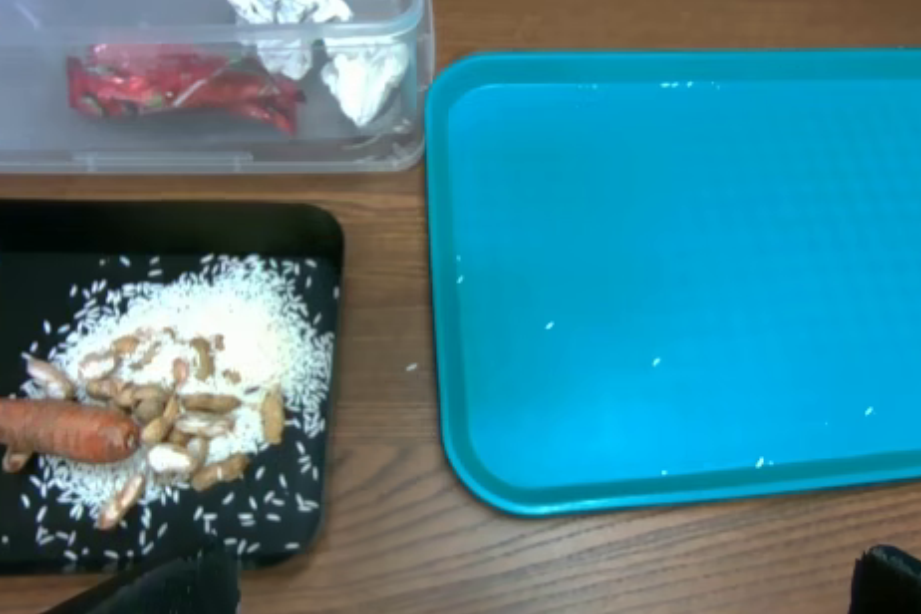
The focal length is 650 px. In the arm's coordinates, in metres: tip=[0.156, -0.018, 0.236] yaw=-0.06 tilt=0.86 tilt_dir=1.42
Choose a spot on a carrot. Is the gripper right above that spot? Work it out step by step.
Carrot: at (68, 429)
Going straight down, the gripper lands at: (488, 598)
Error right in the image ≈ -0.201 m
Error up in the image ≈ 0.070 m
Image right, in the arm's axes = (cos(yaw), sin(yaw)) = (cos(-0.06), sin(-0.06)) = (0.998, -0.060)
Image up, in the arm's axes = (-sin(yaw), cos(yaw)) = (0.060, 0.998)
Move = error right × image right + error up × image up = -0.201 × (0.998, -0.060) + 0.070 × (0.060, 0.998) = (-0.196, 0.082) m
New position = tip + move = (0.156, -0.018) + (-0.196, 0.082) = (-0.040, 0.064) m
Length of the move = √((-0.196)² + 0.082²) = 0.212 m
Lined up (within 0.02 m)? 0.212 ≥ 0.02, so no
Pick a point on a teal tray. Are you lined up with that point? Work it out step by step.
Teal tray: at (768, 306)
Going straight down, the gripper lands at: (488, 598)
Error right in the image ≈ 0.163 m
Error up in the image ≈ 0.166 m
Image right, in the arm's axes = (cos(yaw), sin(yaw)) = (cos(-0.06), sin(-0.06)) = (0.998, -0.060)
Image up, in the arm's axes = (-sin(yaw), cos(yaw)) = (0.060, 0.998)
Move = error right × image right + error up × image up = 0.163 × (0.998, -0.060) + 0.166 × (0.060, 0.998) = (0.173, 0.156) m
New position = tip + move = (0.156, -0.018) + (0.173, 0.156) = (0.329, 0.138) m
Length of the move = √(0.173² + 0.156²) = 0.233 m
Lined up (within 0.02 m)? 0.233 ≥ 0.02, so no
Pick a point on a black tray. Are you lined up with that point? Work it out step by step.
Black tray: at (50, 240)
Going straight down, the gripper lands at: (488, 598)
Error right in the image ≈ -0.248 m
Error up in the image ≈ 0.179 m
Image right, in the arm's axes = (cos(yaw), sin(yaw)) = (cos(-0.06), sin(-0.06)) = (0.998, -0.060)
Image up, in the arm's axes = (-sin(yaw), cos(yaw)) = (0.060, 0.998)
Move = error right × image right + error up × image up = -0.248 × (0.998, -0.060) + 0.179 × (0.060, 0.998) = (-0.237, 0.194) m
New position = tip + move = (0.156, -0.018) + (-0.237, 0.194) = (-0.081, 0.176) m
Length of the move = √((-0.237)² + 0.194²) = 0.306 m
Lined up (within 0.02 m)? 0.306 ≥ 0.02, so no
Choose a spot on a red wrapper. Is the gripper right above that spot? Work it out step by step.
Red wrapper: at (134, 80)
Going straight down, the gripper lands at: (488, 598)
Error right in the image ≈ -0.196 m
Error up in the image ≈ 0.247 m
Image right, in the arm's axes = (cos(yaw), sin(yaw)) = (cos(-0.06), sin(-0.06)) = (0.998, -0.060)
Image up, in the arm's axes = (-sin(yaw), cos(yaw)) = (0.060, 0.998)
Move = error right × image right + error up × image up = -0.196 × (0.998, -0.060) + 0.247 × (0.060, 0.998) = (-0.181, 0.258) m
New position = tip + move = (0.156, -0.018) + (-0.181, 0.258) = (-0.025, 0.240) m
Length of the move = √((-0.181)² + 0.258²) = 0.315 m
Lined up (within 0.02 m)? 0.315 ≥ 0.02, so no
